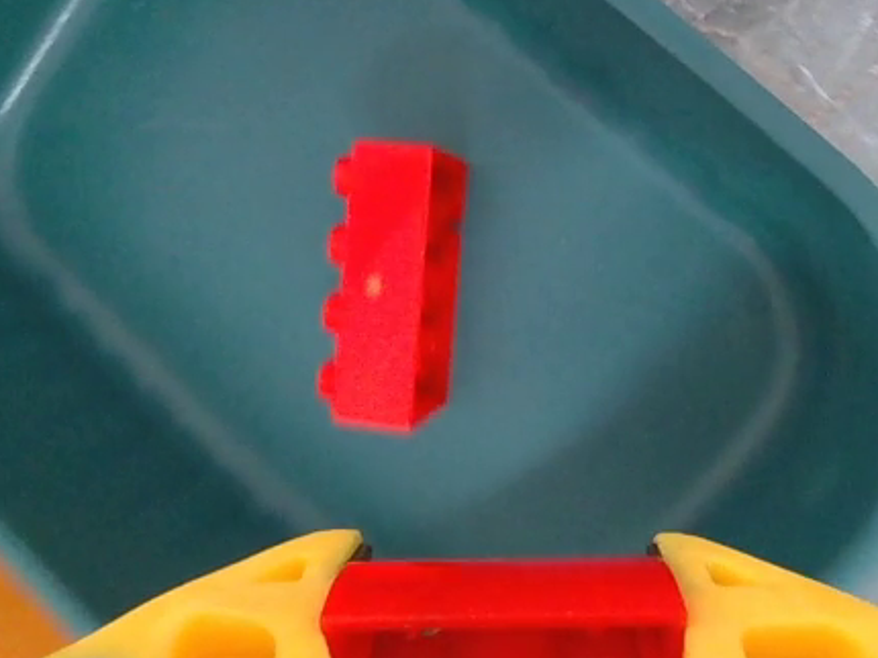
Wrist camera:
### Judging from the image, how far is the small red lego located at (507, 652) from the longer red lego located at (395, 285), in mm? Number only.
116

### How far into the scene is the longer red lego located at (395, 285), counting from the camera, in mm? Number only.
177

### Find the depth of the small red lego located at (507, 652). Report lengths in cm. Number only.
6.8

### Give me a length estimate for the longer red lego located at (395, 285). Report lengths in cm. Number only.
6.5

